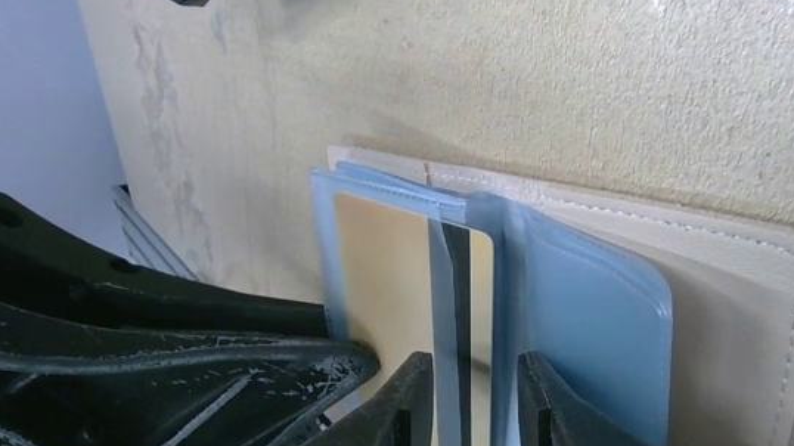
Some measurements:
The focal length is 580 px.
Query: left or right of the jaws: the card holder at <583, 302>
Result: Pretty sure it's right.
